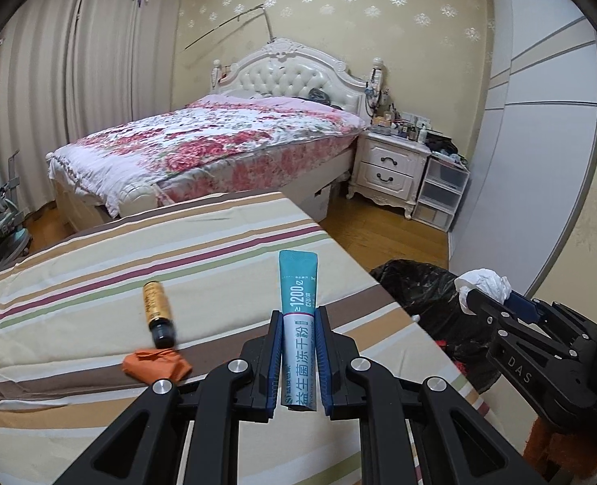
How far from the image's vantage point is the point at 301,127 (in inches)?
43.28

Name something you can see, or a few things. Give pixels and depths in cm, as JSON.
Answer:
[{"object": "small amber bottle", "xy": [158, 311], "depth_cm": 18.9}, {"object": "striped table", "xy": [92, 275], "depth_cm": 23.6}, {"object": "bin", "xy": [420, 292], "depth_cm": 41.5}, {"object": "orange wrapper", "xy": [154, 363], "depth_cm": 15.6}, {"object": "tissue", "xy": [483, 285], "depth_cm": 16.0}, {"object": "white nightstand", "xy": [391, 163], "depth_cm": 163.8}]

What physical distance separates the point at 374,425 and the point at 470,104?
90.10 inches

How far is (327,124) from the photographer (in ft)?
4.318

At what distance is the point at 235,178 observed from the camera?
0.753 m

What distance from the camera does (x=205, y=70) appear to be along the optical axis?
2372mm

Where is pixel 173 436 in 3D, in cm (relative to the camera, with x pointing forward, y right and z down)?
(4.9, -3.7, 5.6)

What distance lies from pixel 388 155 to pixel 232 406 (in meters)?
1.826

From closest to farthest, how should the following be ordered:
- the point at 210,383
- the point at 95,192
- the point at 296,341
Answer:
the point at 210,383, the point at 296,341, the point at 95,192

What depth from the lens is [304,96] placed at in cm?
199.5

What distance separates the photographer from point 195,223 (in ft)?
1.121

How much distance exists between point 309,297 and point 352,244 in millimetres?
1352

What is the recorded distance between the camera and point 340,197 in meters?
1.930

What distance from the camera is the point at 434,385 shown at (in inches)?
2.40

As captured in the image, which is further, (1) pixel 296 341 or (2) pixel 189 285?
(2) pixel 189 285

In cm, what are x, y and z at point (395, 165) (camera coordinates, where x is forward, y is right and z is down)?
(163.2, 68.8, -55.5)

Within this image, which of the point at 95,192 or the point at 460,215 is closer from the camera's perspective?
the point at 95,192

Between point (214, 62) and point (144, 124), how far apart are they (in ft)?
5.589
